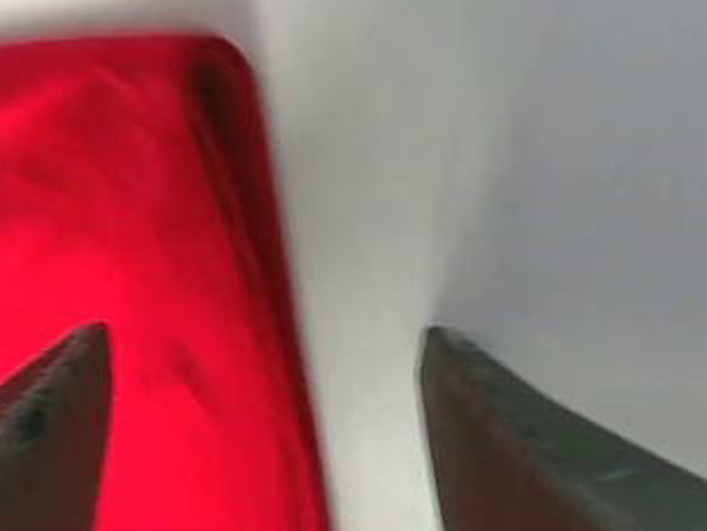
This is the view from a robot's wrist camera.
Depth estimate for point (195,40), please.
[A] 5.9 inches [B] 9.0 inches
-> [A]
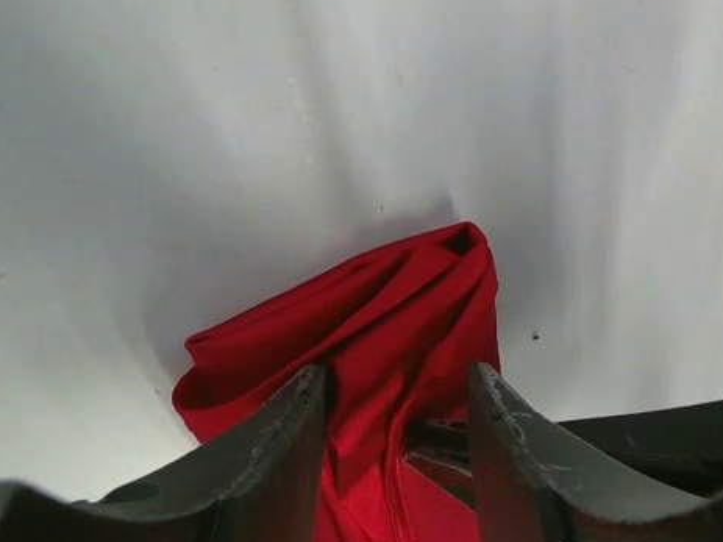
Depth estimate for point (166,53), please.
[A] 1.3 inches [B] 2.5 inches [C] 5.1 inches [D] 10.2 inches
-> [C]
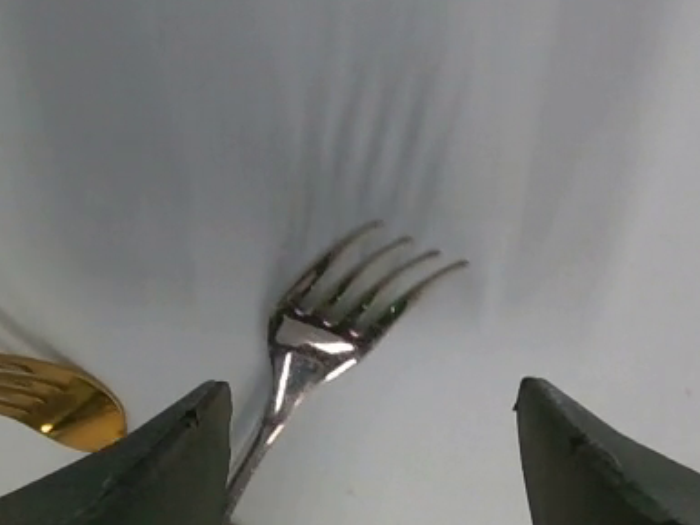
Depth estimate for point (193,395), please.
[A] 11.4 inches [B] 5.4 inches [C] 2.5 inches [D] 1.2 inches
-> [B]
